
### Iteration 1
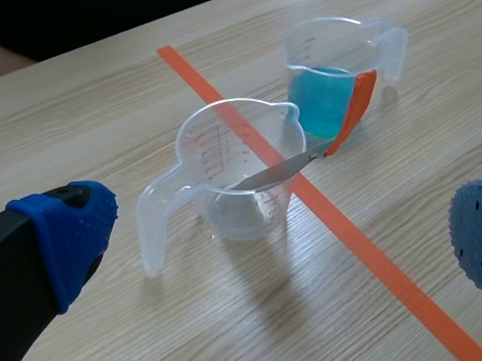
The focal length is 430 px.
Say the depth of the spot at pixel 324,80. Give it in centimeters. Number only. 36.6
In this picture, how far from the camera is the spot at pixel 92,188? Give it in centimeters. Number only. 10.1
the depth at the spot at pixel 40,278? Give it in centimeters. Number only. 8.7

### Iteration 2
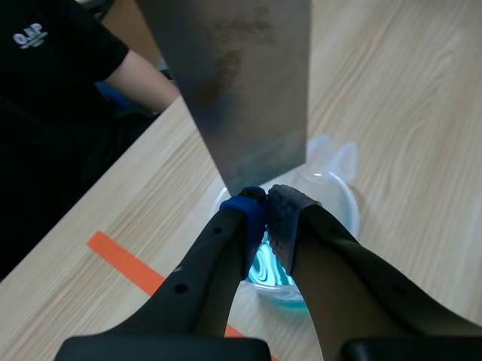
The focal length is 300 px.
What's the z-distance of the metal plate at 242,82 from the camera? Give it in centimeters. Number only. 9.3
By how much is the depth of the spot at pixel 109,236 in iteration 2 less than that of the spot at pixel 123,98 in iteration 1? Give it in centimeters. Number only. 14.4
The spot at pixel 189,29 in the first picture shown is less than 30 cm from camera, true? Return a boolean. False

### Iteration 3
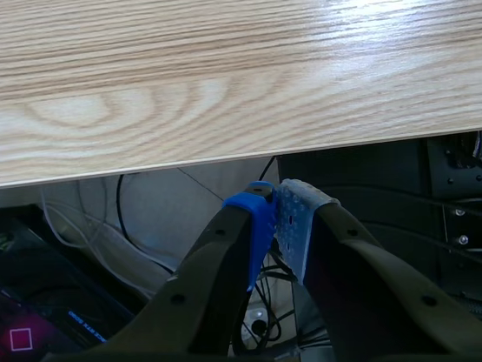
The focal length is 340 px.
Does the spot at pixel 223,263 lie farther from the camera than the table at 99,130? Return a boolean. False
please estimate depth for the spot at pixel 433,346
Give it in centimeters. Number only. 5.6
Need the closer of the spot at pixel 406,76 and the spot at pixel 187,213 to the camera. spot at pixel 406,76
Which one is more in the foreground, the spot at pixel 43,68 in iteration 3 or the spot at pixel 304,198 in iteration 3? spot at pixel 304,198 in iteration 3
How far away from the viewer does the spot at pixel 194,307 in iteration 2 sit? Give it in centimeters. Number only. 6.2
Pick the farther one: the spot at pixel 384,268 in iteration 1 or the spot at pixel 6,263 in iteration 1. spot at pixel 384,268 in iteration 1
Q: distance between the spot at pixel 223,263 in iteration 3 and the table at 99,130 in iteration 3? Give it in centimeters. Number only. 9.9
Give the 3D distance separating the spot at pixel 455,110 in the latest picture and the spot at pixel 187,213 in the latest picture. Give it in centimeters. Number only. 79.3
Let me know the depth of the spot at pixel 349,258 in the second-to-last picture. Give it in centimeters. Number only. 7.6
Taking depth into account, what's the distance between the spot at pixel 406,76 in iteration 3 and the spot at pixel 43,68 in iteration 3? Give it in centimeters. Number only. 15.7
